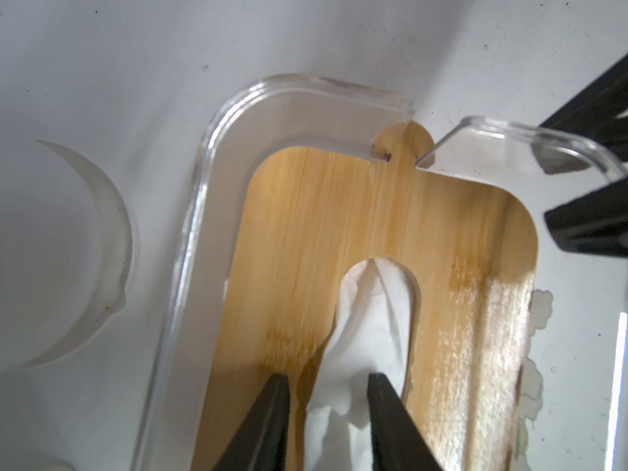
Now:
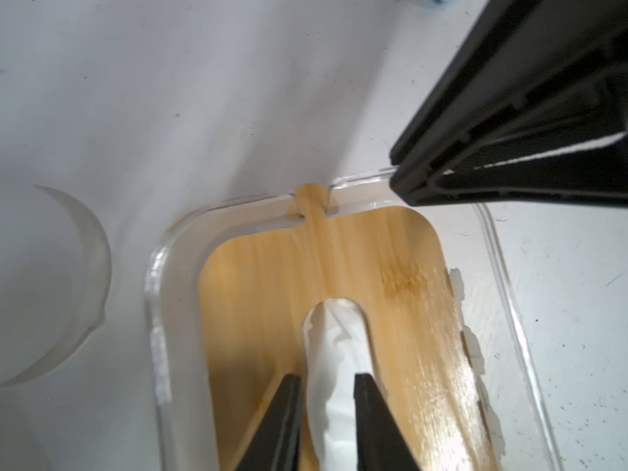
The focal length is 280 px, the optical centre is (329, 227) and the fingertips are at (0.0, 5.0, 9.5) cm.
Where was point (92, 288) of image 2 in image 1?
[110, 266]
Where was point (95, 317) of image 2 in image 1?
[113, 296]
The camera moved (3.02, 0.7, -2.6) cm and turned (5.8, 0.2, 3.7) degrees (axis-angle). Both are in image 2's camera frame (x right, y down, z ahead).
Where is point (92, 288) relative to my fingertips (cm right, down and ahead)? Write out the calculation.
Same point in image 1: (110, 266)
Lens distortion: small, but non-square pixels can throw off triangulation
Depth ~ 17.0 cm
Right of the camera ~ -14.5 cm
Down from the camera ~ 3.5 cm
From the fingertips = (right, down, depth) - fingertips = (-14.5, 3.5, 17.0) - (0.0, 5.0, 9.5) = (-14.5, -1.5, 7.5) cm
Is that point where the fingertips would close? no
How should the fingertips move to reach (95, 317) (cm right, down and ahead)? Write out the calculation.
Same point in image 1: (113, 296)
Lens distortion: small, but non-square pixels can throw off triangulation
Depth ~ 17.6 cm
Right of the camera ~ -14.8 cm
Down from the camera ~ 5.3 cm
From the fingertips = (right, down, depth) - fingertips = (-14.8, 5.3, 17.6) - (0.0, 5.0, 9.5) = (-14.8, 0.3, 8.1) cm
Is that point where the fingertips would close? no
